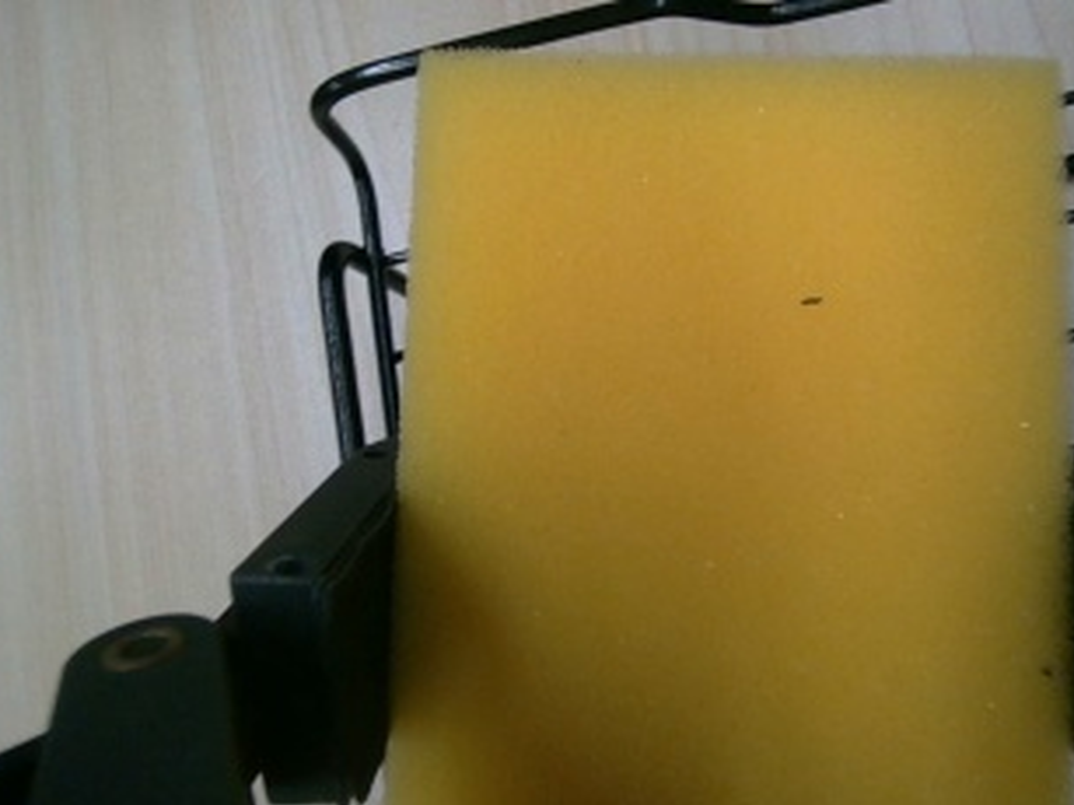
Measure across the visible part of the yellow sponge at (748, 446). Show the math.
Actual size ~ 6.5 cm
Edges: (404, 446), (1065, 446)
Size in pixels = 1065 - 404 = 661 px
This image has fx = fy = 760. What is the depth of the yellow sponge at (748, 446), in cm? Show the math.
Distance = focal length * actual size / size in pixels = 760 * 6.5 / 661 = 7.5 cm
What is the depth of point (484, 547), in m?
0.074
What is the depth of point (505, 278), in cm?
7.4
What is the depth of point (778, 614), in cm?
7.3
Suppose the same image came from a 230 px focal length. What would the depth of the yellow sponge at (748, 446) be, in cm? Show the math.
Distance = focal length * actual size / size in pixels = 230 * 6.5 / 661 = 2.3 cm
